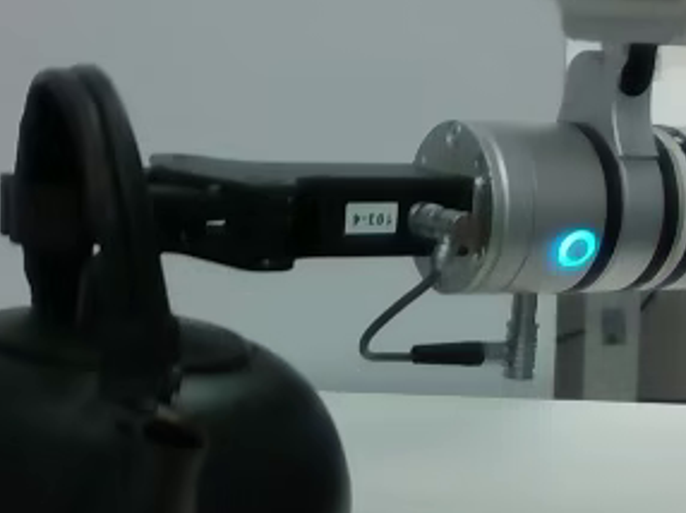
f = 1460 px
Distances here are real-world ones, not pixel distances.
Length of the straight line joining the spot at (576, 185) and the spot at (656, 29)? No need to be exact.
Answer: roughly 51 mm
What's the camera depth reading for the spot at (32, 8)? No need to be exact.
Answer: roughly 846 mm
How far is the spot at (576, 185) from where the picture was taken? No need to be exact.
Answer: roughly 457 mm
Distance, the spot at (241, 25) to the spot at (536, 478)? No need to be exact.
Answer: roughly 304 mm
Note to self: check how much farther the spot at (15, 298) is from the camera than the spot at (656, 29). No need to be exact.
Answer: roughly 445 mm
